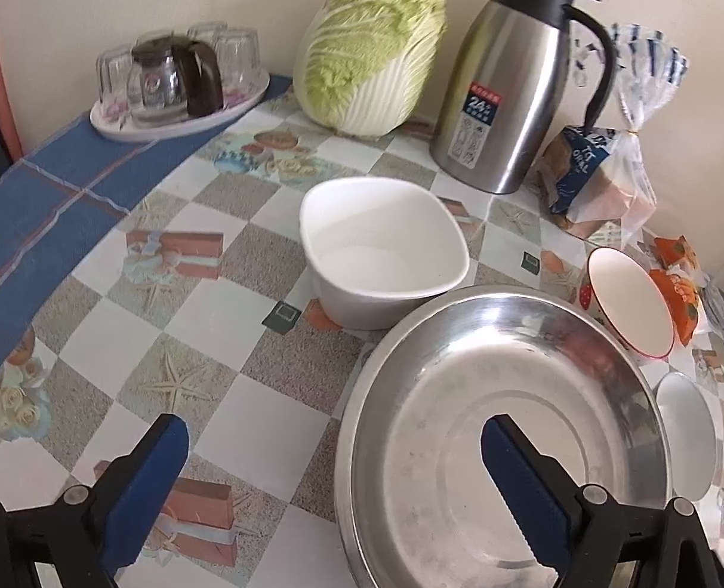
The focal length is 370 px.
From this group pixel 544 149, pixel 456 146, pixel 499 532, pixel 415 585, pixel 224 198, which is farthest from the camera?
pixel 544 149

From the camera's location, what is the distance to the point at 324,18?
298mm

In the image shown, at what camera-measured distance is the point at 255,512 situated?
177mm

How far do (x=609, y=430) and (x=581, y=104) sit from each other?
15.81 inches

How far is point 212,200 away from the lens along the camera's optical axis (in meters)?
0.316

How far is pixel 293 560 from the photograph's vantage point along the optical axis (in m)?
0.163

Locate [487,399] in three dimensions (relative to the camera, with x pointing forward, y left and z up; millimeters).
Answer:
(215, -80, -65)

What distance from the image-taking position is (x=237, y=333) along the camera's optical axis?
24.3 centimetres

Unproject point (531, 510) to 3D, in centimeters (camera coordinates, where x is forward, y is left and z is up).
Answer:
(7.3, -4.4, -5.3)

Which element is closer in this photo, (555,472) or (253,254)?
(555,472)

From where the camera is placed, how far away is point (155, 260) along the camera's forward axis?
266mm

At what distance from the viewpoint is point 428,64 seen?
0.343 m

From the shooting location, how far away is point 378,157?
40.1 cm

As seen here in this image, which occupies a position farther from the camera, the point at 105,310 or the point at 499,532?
the point at 105,310

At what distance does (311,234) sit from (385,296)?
2.85 inches

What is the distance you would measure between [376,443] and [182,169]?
32.6 cm

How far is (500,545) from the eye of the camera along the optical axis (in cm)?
16.3

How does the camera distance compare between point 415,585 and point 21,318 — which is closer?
point 415,585

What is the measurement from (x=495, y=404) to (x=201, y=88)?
17.35 inches

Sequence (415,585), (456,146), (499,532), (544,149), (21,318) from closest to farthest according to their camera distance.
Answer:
(415,585) < (499,532) < (21,318) < (456,146) < (544,149)

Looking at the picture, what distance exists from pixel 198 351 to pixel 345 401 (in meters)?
0.105

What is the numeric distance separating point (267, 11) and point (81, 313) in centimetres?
50.9

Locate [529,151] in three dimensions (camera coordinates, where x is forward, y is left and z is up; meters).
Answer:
(0.366, -0.192, 0.163)
